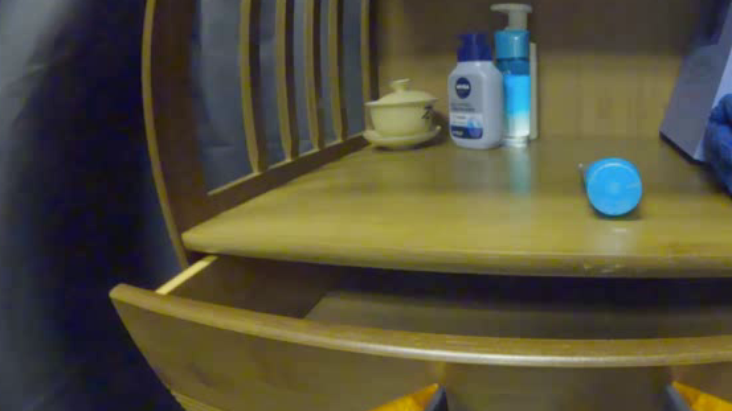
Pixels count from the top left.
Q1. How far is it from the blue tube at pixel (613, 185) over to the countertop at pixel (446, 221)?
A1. Approx. 9.6 centimetres.

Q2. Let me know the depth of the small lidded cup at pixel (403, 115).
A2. Approx. 46.3 centimetres.

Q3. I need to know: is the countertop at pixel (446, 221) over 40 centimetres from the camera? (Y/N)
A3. N.

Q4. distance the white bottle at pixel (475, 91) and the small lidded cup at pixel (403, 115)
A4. Approx. 8.5 centimetres.

